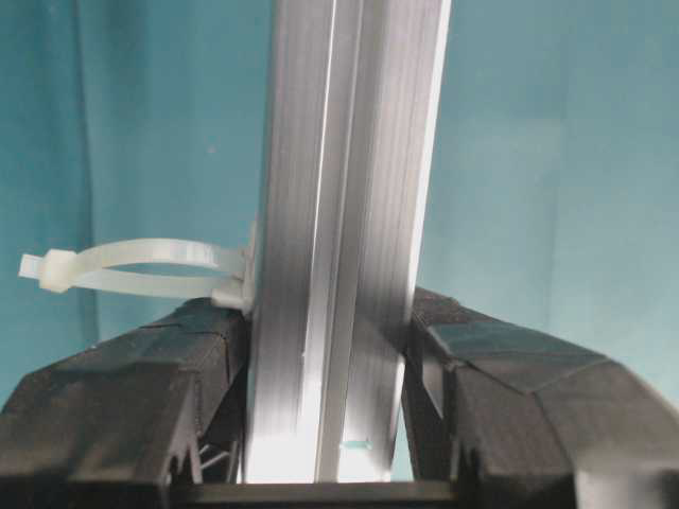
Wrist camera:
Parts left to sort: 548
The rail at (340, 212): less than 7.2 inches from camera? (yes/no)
yes
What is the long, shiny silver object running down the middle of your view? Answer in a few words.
A metal bar or rail
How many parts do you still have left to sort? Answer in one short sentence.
I have 548 parts left to sort.
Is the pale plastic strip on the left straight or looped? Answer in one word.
Looped
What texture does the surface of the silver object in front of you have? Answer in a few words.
Brushed, with fine lengthwise lines
